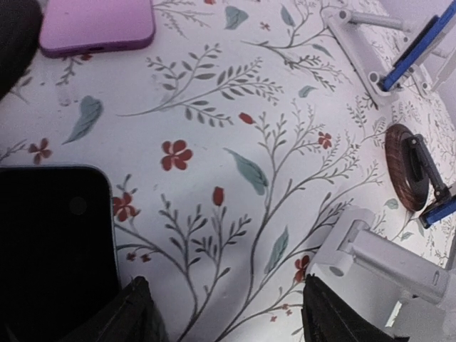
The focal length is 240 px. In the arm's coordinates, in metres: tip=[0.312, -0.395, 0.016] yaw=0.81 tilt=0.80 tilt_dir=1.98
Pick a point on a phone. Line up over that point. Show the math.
Phone: pixel (81, 26)
Spot straight below the gripper: (213, 283)
Offset right in the image ≈ -0.086 m
Offset up in the image ≈ 0.131 m
Image right, in the arm's axes = (cos(yaw), sin(yaw)) = (cos(0.81), sin(0.81)) = (0.689, 0.724)
Image up, in the arm's axes = (-sin(yaw), cos(yaw)) = (-0.724, 0.689)
Move = offset right × image right + offset up × image up = -0.086 × (0.689, 0.724) + 0.131 × (-0.724, 0.689) = (-0.154, 0.028) m
Target = tip + move = (0.312, -0.395) + (-0.154, 0.028) = (0.158, -0.367) m
Length of the move = √((-0.154)² + 0.028²) = 0.157 m
Lined up before the move (within 0.02 m)? 0.157 ≥ 0.02, so no
